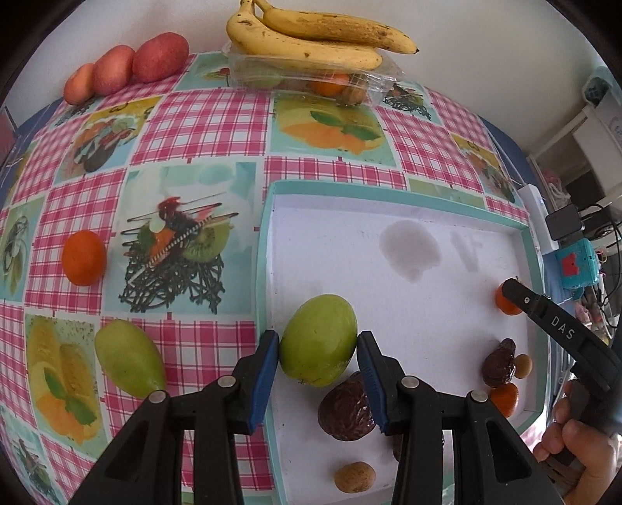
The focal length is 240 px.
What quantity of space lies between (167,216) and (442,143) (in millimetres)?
310

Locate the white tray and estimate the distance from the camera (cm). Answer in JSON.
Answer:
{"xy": [388, 248], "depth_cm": 17.3}

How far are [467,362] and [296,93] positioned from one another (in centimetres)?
31.4

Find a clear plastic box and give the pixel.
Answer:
(306, 79)

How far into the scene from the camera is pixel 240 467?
0.113 metres

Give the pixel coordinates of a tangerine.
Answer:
(83, 257)

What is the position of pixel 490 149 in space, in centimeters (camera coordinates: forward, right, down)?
(28.6, 30.2, -21.4)

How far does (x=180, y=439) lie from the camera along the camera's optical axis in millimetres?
58

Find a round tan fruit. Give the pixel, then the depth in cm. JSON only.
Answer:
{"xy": [355, 477], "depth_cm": 10.7}

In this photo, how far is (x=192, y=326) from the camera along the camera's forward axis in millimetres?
133

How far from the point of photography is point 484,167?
251mm

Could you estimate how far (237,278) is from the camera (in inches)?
5.82

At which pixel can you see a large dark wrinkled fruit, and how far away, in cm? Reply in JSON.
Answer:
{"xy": [344, 407], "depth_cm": 11.2}

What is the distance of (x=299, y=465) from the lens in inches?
4.74

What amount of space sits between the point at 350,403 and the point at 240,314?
8.3 cm

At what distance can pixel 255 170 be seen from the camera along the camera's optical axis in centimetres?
16.6

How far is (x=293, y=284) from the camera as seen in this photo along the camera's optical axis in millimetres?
151

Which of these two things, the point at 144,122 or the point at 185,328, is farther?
the point at 144,122

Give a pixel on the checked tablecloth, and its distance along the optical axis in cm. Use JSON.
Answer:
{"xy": [202, 120], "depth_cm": 16.8}

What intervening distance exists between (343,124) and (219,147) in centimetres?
12.0

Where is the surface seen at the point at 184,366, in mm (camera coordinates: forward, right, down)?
(126, -81, 58)

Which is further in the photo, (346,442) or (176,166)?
(176,166)

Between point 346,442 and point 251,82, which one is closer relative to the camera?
point 346,442
